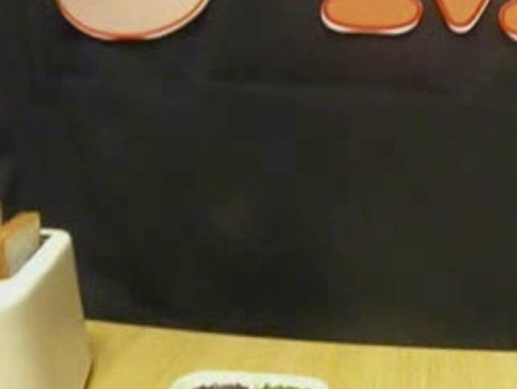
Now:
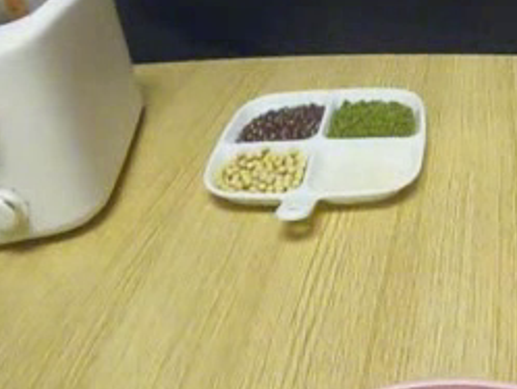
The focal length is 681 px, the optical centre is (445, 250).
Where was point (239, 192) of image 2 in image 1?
out of view
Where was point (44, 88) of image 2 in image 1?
[18, 341]
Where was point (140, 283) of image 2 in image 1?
out of view
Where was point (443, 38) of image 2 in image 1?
[354, 329]
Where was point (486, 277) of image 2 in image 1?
out of view
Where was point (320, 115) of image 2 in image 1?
out of view
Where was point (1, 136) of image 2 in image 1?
out of view
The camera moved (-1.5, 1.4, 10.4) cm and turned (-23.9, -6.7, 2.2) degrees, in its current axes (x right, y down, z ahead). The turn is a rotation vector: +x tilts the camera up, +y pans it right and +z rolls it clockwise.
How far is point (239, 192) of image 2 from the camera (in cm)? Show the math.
In image 1: out of view, so can't triangulate
Depth ~ 43.1 cm
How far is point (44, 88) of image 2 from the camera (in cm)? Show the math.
In image 1: (18, 341)
Lens distortion: too large to triangulate
Depth ~ 35.1 cm
